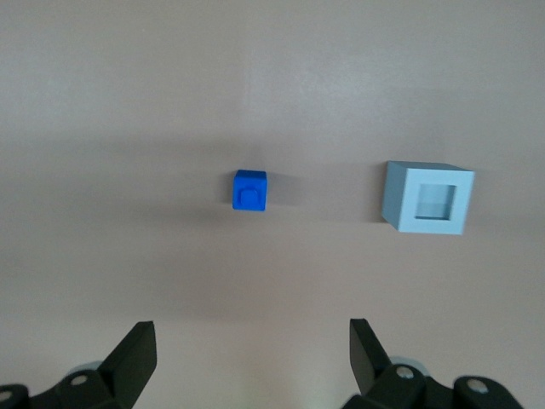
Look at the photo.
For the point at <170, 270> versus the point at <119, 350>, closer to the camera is the point at <119, 350>.
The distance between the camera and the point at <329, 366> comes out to 0.612 metres.
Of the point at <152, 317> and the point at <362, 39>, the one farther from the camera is the point at <152, 317>.
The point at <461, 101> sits 0.486 metres from the camera.
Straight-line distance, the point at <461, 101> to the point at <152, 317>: 0.619 metres.
